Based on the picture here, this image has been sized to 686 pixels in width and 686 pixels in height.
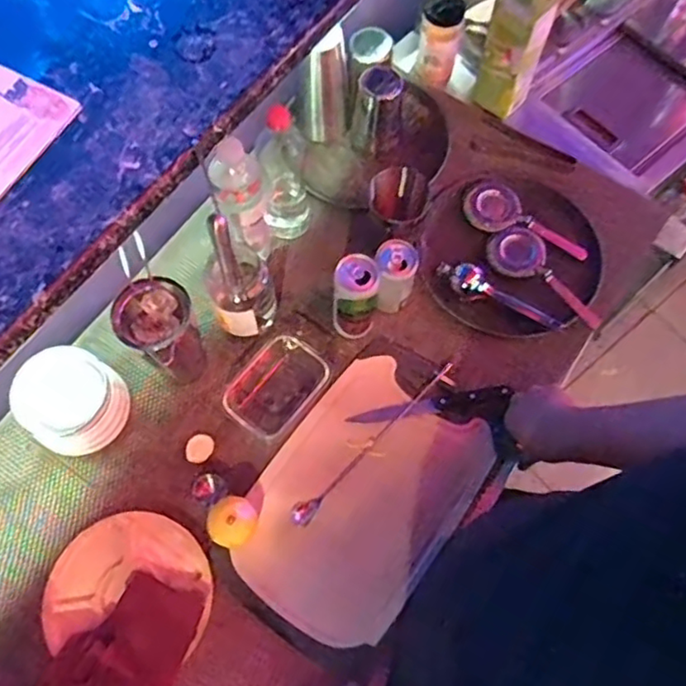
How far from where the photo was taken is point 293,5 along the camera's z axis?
0.779 metres

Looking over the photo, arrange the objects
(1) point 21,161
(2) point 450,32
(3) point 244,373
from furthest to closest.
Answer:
(2) point 450,32 > (3) point 244,373 > (1) point 21,161

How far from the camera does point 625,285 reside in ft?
3.479

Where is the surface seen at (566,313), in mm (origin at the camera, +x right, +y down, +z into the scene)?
(328, -43, 918)

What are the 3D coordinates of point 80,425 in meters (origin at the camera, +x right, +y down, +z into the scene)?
(-0.331, 0.104, 0.791)

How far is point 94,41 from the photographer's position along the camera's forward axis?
751 millimetres

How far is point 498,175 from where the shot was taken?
102.5 cm

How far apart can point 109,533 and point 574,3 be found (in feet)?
4.017

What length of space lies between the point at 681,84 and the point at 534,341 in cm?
66.3

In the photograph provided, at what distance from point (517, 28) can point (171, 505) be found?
84.4 cm

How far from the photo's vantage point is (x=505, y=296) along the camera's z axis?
0.916m

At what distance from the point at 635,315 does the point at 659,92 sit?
2.856ft

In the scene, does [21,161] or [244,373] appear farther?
[244,373]

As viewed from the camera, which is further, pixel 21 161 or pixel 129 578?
pixel 129 578

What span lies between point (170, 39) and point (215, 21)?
0.195 ft

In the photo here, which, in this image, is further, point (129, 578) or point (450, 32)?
point (450, 32)

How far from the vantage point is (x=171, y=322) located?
0.761 metres

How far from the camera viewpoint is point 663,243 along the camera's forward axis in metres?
1.012

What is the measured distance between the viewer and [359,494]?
2.710 ft

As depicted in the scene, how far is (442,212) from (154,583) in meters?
0.653

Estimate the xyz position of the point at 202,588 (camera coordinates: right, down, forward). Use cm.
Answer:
(-17.0, 29.8, 76.2)

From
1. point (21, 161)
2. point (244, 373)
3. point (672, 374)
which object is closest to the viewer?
point (21, 161)

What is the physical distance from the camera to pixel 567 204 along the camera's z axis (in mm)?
1017
